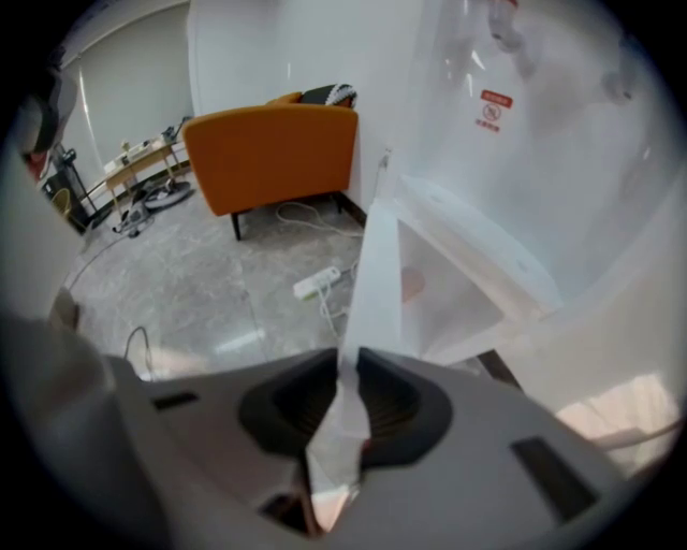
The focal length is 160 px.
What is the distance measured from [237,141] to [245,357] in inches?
28.32

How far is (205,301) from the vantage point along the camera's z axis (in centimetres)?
48.5

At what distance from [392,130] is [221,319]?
888 mm

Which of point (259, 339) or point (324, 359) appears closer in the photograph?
point (324, 359)

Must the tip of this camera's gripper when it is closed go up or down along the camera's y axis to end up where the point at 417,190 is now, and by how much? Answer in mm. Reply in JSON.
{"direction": "up", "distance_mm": 146}

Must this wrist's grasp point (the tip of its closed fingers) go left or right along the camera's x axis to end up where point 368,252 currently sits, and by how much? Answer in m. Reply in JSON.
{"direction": "right", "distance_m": 0.028}

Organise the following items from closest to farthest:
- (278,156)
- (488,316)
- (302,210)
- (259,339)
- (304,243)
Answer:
(488,316) → (259,339) → (278,156) → (304,243) → (302,210)

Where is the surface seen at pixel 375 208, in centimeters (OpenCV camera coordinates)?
(4.1, -9.2, 23.2)

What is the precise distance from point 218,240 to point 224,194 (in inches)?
11.09

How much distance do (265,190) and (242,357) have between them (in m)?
0.64

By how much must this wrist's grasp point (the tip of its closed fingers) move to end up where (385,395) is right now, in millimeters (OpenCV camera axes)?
(29, 19, -30)

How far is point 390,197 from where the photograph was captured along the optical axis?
0.22 m

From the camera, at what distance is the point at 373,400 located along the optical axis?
3.45 inches

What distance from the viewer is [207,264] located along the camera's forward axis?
0.58 meters

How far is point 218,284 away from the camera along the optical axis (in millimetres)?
539

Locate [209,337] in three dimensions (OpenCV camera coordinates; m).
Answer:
(-0.460, 0.226, 0.413)

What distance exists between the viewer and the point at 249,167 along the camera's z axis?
49.7 centimetres

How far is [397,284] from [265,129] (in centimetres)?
68.0

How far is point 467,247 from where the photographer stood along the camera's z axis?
13.5 cm

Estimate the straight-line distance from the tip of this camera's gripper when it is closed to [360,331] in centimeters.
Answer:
2.3

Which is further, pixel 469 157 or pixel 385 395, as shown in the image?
pixel 469 157

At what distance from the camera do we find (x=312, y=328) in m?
0.50

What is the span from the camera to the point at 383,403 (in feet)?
0.26

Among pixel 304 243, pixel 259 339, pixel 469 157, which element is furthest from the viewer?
pixel 304 243

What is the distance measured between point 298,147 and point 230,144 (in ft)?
0.86

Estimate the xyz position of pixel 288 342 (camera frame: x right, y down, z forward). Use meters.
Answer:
(-0.186, 0.224, 0.457)

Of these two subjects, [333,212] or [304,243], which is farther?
[333,212]
